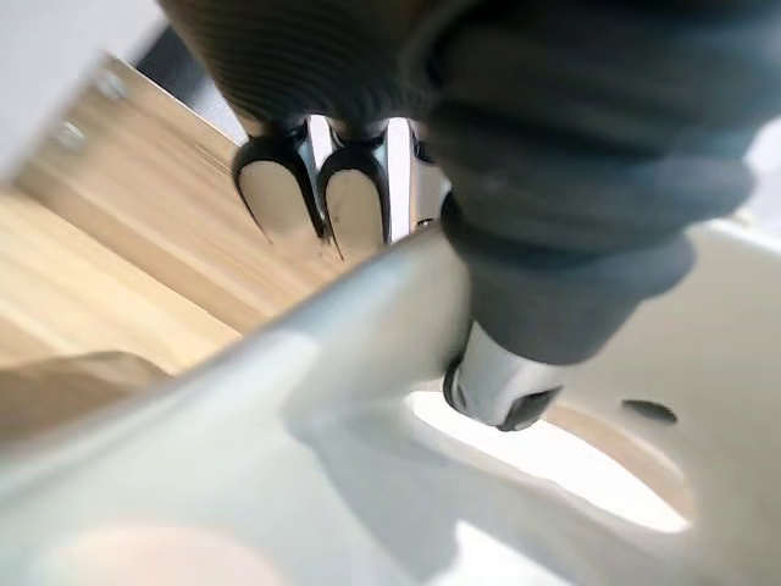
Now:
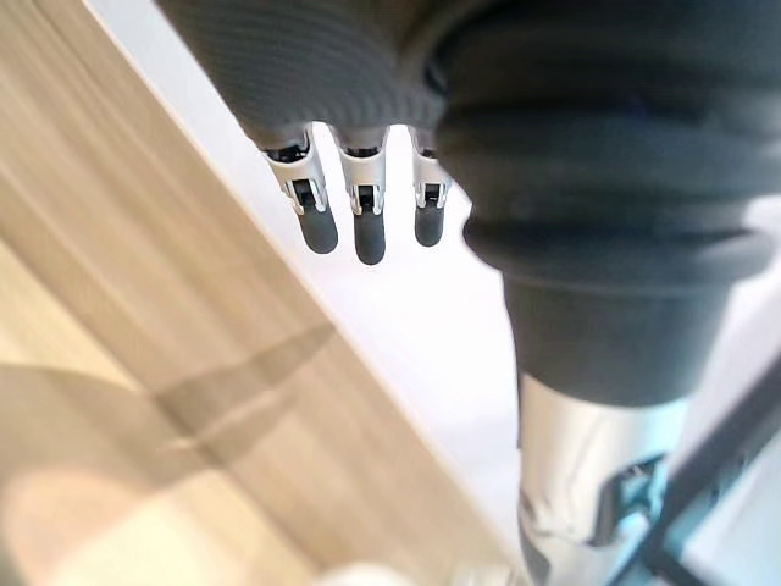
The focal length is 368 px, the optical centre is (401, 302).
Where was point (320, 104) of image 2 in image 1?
on the gripper
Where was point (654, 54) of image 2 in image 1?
on the gripper
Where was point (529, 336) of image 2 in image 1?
on the gripper
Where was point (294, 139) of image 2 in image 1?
on the gripper
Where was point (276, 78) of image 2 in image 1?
on the gripper
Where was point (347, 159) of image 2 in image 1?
on the gripper
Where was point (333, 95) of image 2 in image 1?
on the gripper
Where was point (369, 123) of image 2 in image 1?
on the gripper
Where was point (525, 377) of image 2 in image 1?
on the gripper
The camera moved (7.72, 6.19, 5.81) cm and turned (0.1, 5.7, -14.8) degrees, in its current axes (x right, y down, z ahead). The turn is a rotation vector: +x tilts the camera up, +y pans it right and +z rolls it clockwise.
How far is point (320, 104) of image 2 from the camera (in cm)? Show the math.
Same point in image 1: it moves with the camera, so can't triangulate
Depth by eye ≈ 6.9 cm
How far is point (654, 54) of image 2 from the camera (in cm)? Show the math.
Same point in image 1: it moves with the camera, so can't triangulate
Depth by eye ≈ 4.0 cm
